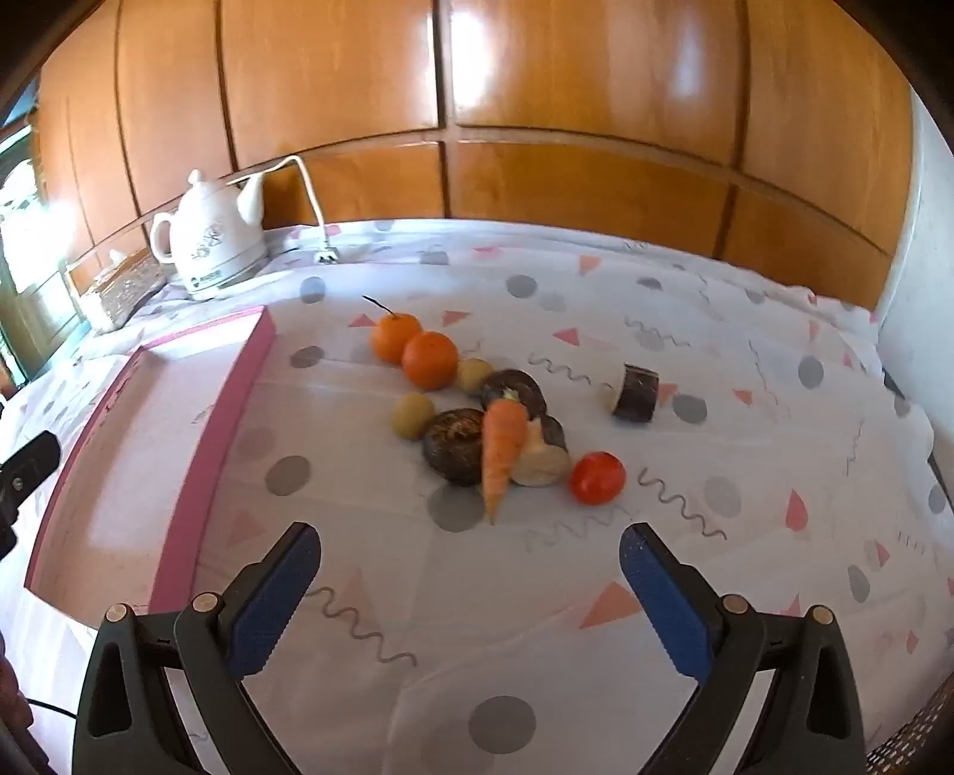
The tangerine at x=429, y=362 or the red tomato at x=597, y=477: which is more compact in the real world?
red tomato

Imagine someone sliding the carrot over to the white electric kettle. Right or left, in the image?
left

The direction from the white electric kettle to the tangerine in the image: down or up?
down

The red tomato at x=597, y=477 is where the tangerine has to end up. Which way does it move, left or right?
right

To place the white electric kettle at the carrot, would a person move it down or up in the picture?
down

